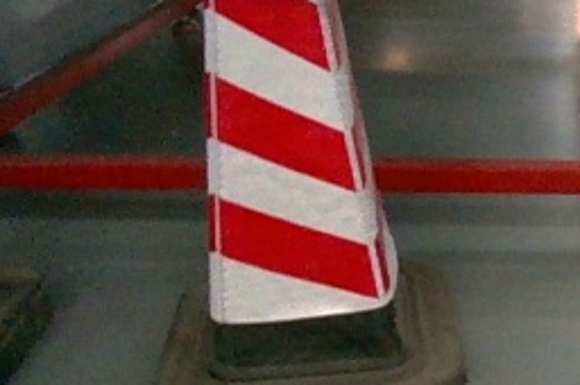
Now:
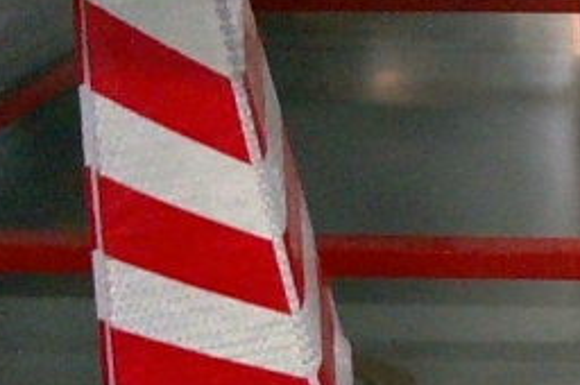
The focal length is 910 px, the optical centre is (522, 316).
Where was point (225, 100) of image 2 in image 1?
[312, 21]
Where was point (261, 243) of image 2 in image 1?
[336, 134]
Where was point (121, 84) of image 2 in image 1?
[237, 7]
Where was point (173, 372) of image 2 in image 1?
[265, 236]
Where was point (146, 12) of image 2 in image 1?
out of view
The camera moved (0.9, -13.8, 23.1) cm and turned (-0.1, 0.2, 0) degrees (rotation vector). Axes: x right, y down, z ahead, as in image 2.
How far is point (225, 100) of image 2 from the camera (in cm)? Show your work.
In image 1: (312, 21)
Lens distortion: small
With the camera's turn undone = (312, 21) rotated by (0.1, -0.2, 0) degrees = (309, 19)
Parallax in x = 309 - 225 = 84 px
Pixels from centre = 309 - 522 = -213 px
Depth = (focal length · move right - pixels from centre · move ahead) / parallax = (910 · 0.9 - (-213) · 23.1) / 84 = (819 - (-4920.3)) / 84 = 5739.3 / 84 = 68.3 cm
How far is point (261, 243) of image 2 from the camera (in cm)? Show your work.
In image 1: (336, 134)
Lens distortion: small
With the camera's turn undone = (336, 134) rotated by (0.1, -0.2, 0) degrees = (333, 132)
Parallax in y = 132 - 243 = -111 px
Pixels from centre = 132 - 316 = -184 px
Depth = (focal length · move down - pixels from centre · move ahead) / parallax = (910 · (-13.8) - (-184) · 23.1) / (-111) = (-12558 - (-4250.4)) / (-111) = -8307.6 / (-111) = 74.8 cm
